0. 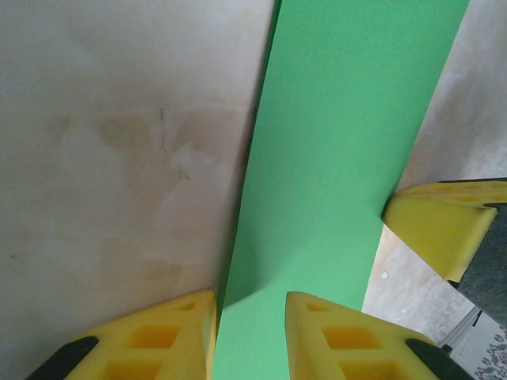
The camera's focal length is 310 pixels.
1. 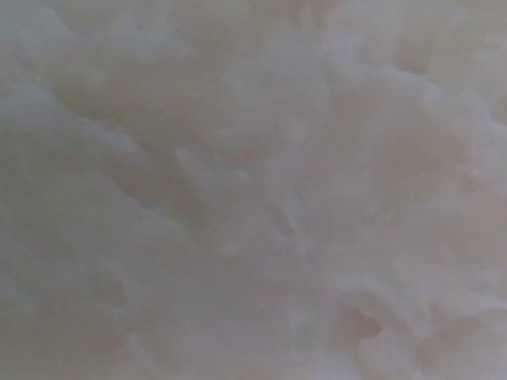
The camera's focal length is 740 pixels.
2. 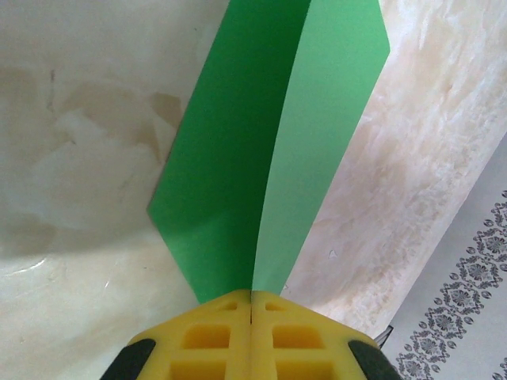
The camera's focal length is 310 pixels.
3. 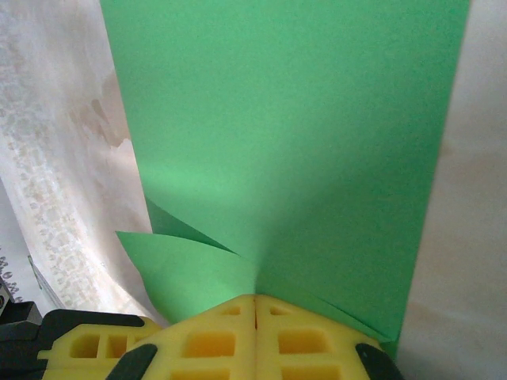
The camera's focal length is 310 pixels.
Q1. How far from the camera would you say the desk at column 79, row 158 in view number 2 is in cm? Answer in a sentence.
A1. The distance between the lens and the desk at column 79, row 158 in view number 2 is 7.9 cm.

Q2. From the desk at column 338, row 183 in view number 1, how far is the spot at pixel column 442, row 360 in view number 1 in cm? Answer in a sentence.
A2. Going straight from the desk at column 338, row 183 in view number 1 to the spot at pixel column 442, row 360 in view number 1 covers 5.8 cm.

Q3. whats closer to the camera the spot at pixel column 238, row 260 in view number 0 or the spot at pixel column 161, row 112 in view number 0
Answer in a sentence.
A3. The nearer to the camera, of the spot at pixel column 238, row 260 in view number 0 and the spot at pixel column 161, row 112 in view number 0, is the spot at pixel column 161, row 112 in view number 0.

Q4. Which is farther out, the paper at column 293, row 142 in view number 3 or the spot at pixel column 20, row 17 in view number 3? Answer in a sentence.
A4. Of the two, the paper at column 293, row 142 in view number 3 and the spot at pixel column 20, row 17 in view number 3, the farther is the spot at pixel column 20, row 17 in view number 3.

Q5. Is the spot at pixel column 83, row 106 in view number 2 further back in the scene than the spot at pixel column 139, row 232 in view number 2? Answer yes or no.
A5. no

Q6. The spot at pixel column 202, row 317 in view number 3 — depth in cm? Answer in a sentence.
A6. From where the picture was taken, the spot at pixel column 202, row 317 in view number 3 is about 7.5 cm away.

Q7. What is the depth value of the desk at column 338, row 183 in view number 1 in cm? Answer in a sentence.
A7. The z-distance from the camera to the desk at column 338, row 183 in view number 1 is 20.6 cm.

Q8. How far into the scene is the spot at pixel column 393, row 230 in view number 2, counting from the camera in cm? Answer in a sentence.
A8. Relative to the camera, the spot at pixel column 393, row 230 in view number 2 sits at a depth of 31.1 cm.

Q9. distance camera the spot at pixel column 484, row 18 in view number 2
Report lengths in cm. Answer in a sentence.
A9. In camera coordinates, the spot at pixel column 484, row 18 in view number 2 has a depth of 21.8 cm.

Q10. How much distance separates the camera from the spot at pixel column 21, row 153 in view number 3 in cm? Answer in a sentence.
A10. The picture puts the spot at pixel column 21, row 153 in view number 3 at a depth of 30.0 cm.

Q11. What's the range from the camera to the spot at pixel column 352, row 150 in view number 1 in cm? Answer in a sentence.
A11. The camera sees the spot at pixel column 352, row 150 in view number 1 at a depth of 21.0 cm.

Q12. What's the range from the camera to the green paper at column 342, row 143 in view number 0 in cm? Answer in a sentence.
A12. The green paper at column 342, row 143 in view number 0 appears at a camera distance of 10.6 cm.

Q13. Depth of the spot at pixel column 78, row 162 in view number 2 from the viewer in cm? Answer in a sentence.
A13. The range from the camera to the spot at pixel column 78, row 162 in view number 2 is 7.9 cm.

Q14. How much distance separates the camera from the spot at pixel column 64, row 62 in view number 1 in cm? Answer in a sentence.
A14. The camera is separated from the spot at pixel column 64, row 62 in view number 1 by 19.7 cm.

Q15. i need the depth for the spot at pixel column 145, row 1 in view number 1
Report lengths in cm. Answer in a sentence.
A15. In camera coordinates, the spot at pixel column 145, row 1 in view number 1 has a depth of 20.7 cm.

